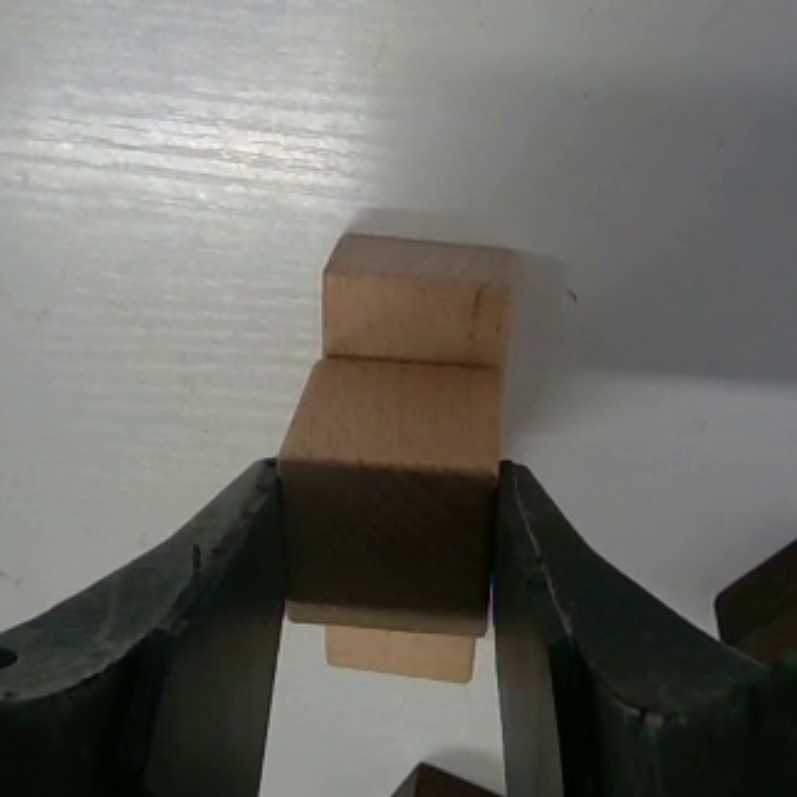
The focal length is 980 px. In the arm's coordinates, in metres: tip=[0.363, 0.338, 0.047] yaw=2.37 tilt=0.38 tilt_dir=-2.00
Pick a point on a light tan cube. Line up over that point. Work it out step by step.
Light tan cube: pixel (389, 483)
Where the gripper would land: (390, 486)
Gap right in the image: about 0.002 m
Gap up in the image: about 0.008 m
Image right, in the arm's axes = (cos(yaw), sin(yaw)) = (cos(2.37), sin(2.37)) = (-0.717, 0.697)
Image up, in the arm's axes = (-sin(yaw), cos(yaw)) = (-0.697, -0.717)
Move = gap right * image right + gap up * image up = 0.002 * (-0.717, 0.697) + 0.008 * (-0.697, -0.717) = (-0.007, -0.004) m
Target = tip + move = (0.363, 0.338) + (-0.007, -0.004) = (0.356, 0.334) m
Length of the move = sqrt((-0.007)^2 + (-0.004)^2) = 0.008 m
Lined up already (within 0.02 m)? 0.008 < 0.02, so yes
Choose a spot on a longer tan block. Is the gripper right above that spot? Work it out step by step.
Longer tan block: pixel (414, 303)
Where the gripper would land: (390, 486)
Gap right in the image: about 0.001 m
Gap up in the image: about 0.022 m
Image right, in the arm's axes = (cos(yaw), sin(yaw)) = (cos(2.37), sin(2.37)) = (-0.717, 0.697)
Image up, in the arm's axes = (-sin(yaw), cos(yaw)) = (-0.697, -0.717)
Move = gap right * image right + gap up * image up = 0.001 * (-0.717, 0.697) + 0.022 * (-0.697, -0.717) = (-0.016, -0.015) m
Target = tip + move = (0.363, 0.338) + (-0.016, -0.015) = (0.347, 0.323) m
Length of the move = sqrt((-0.016)^2 + (-0.015)^2) = 0.022 m
Lined up (within 0.02 m)? 0.022 >= 0.02, so no
